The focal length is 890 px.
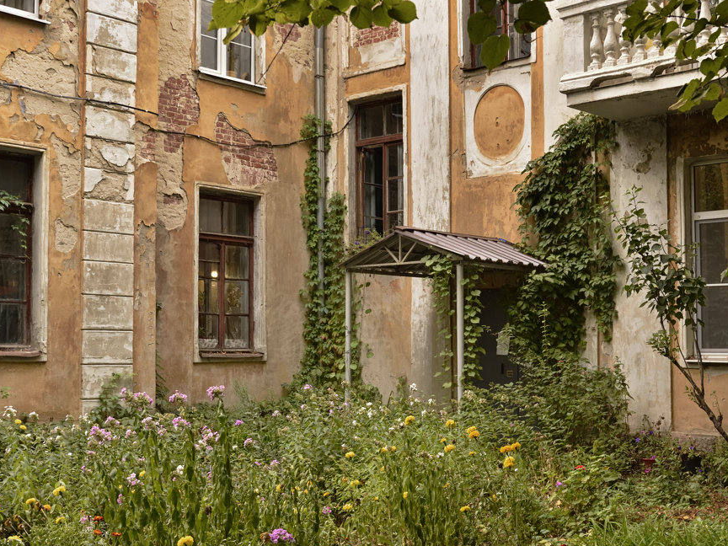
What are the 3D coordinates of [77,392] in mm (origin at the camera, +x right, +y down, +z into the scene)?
(-3106, 1295, 9772)

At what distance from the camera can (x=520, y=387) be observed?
9575mm

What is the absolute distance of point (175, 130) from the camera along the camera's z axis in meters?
11.5

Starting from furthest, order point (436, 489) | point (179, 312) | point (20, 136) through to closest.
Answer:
point (179, 312) → point (20, 136) → point (436, 489)

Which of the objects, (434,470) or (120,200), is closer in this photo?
(434,470)

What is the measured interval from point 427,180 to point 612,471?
5.30 metres

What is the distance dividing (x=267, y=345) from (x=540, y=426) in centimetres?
441

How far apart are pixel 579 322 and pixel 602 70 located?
2912 millimetres

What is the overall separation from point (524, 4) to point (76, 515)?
11.7ft

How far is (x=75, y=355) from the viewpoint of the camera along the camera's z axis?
9777 mm

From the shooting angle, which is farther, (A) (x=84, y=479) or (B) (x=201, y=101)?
(B) (x=201, y=101)

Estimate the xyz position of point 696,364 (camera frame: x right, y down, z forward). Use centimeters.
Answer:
(357, 98, 953)

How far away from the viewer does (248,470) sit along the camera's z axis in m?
5.35

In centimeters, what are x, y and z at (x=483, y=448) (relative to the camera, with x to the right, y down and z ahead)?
(84, 124, 629)

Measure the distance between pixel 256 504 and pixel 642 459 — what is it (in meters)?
5.76

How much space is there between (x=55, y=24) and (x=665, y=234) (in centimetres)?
677

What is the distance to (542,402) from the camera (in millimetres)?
9198

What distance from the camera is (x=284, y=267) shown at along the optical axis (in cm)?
1278

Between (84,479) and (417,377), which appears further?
(417,377)

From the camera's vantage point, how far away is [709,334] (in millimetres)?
9521

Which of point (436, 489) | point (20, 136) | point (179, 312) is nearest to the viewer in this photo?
point (436, 489)

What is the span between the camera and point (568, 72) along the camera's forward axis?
31.8ft

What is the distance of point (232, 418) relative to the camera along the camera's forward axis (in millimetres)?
10747
